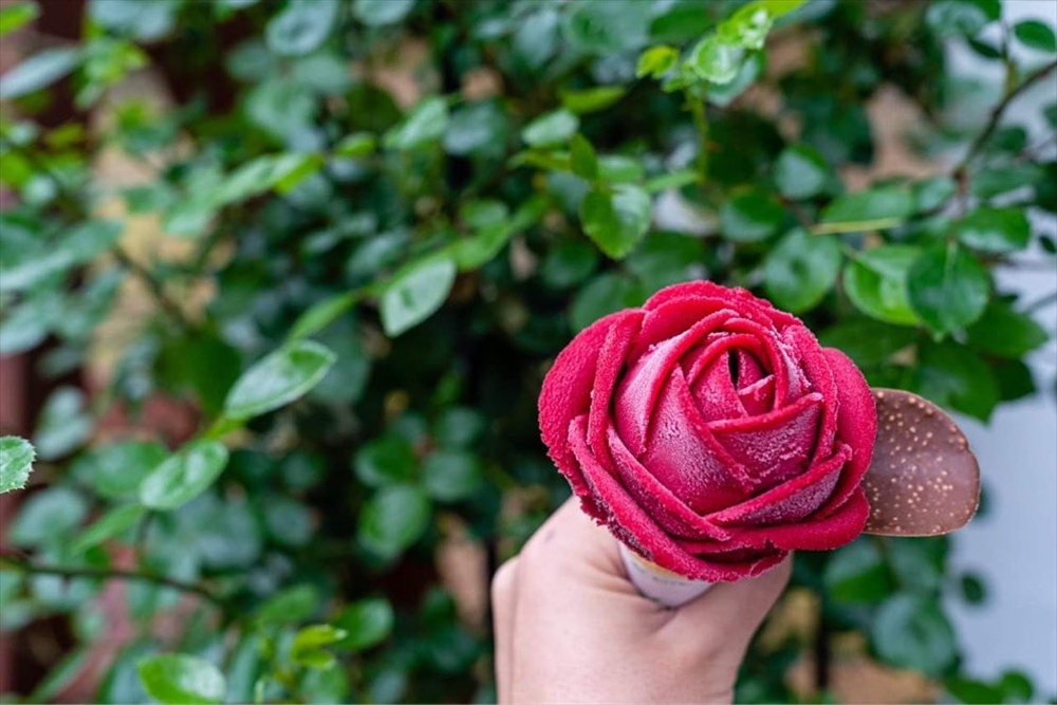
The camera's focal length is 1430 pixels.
### What does the red rose-shaped ice cream measure across? (Unit: centimeters)
6.7

### Out of the paper cone wrapper and the red petal at (641, 522), which one is the farther away?
paper cone wrapper

### 6 centimetres wide hole, the brown wafer chip pass or not
Yes

